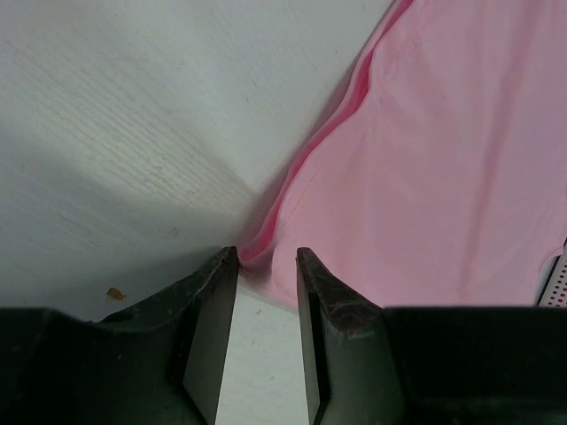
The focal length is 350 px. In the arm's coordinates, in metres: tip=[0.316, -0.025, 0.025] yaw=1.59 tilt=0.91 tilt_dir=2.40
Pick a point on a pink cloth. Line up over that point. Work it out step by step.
Pink cloth: pixel (426, 194)
Spot straight below the gripper: (251, 248)
Offset right in the picture ≈ 0.152 m
Offset up in the picture ≈ 0.004 m
Picture right, in the arm's axes = (cos(yaw), sin(yaw)) = (cos(1.59), sin(1.59)) = (-0.019, 1.000)
Picture up, in the arm's axes = (-sin(yaw), cos(yaw)) = (-1.000, -0.019)
Move = offset right × picture right + offset up × picture up = 0.152 × (-0.019, 1.000) + 0.004 × (-1.000, -0.019) = (-0.007, 0.152) m
Target = tip + move = (0.316, -0.025) + (-0.007, 0.152) = (0.309, 0.127) m
Length of the move = √((-0.007)² + 0.152²) = 0.152 m
Lined up before moving (within 0.02 m)? 0.152 ≥ 0.02, so no
